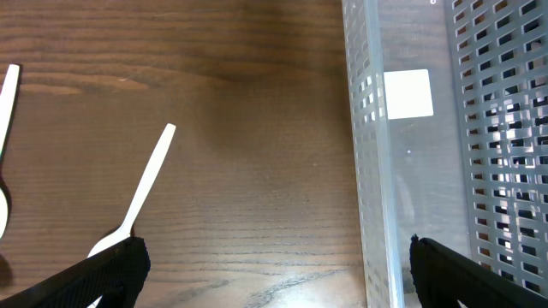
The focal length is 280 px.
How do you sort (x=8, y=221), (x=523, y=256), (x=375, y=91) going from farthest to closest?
(x=8, y=221), (x=523, y=256), (x=375, y=91)

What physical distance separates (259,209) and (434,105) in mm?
196

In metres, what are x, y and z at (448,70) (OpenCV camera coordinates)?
(0.168, -0.082, 0.270)

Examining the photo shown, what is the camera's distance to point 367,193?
0.223 m

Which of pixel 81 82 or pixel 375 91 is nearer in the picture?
pixel 375 91

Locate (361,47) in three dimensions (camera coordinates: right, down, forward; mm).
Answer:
(63, -78, 202)

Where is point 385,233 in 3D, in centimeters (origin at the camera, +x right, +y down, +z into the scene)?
(6.9, 4.9, 17.4)

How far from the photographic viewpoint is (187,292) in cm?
25.0

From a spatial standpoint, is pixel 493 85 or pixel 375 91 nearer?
pixel 375 91

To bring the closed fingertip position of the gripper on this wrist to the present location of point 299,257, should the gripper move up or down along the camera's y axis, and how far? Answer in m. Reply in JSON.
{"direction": "down", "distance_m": 0.061}

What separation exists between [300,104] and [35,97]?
244 millimetres

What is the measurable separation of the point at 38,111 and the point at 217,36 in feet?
0.581

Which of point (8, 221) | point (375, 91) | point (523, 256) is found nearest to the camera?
point (375, 91)

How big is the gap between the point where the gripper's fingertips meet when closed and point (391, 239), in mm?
109

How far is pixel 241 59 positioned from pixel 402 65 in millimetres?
155

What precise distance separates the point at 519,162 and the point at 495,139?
0.024m

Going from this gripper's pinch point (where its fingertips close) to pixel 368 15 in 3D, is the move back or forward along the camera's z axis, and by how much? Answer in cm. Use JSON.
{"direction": "forward", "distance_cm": 8.4}

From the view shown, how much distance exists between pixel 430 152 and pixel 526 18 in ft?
0.399

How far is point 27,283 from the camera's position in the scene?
24.4 centimetres

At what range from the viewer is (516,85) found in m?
0.206

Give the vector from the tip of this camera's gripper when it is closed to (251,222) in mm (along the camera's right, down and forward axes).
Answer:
(-22, 29, 160)

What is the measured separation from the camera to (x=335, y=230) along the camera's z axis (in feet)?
0.849

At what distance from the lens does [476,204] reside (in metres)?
0.254

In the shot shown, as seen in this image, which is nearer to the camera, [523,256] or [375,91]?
[375,91]

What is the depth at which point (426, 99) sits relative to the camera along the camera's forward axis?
0.878ft

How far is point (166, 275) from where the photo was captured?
250mm

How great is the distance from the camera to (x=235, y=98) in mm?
260
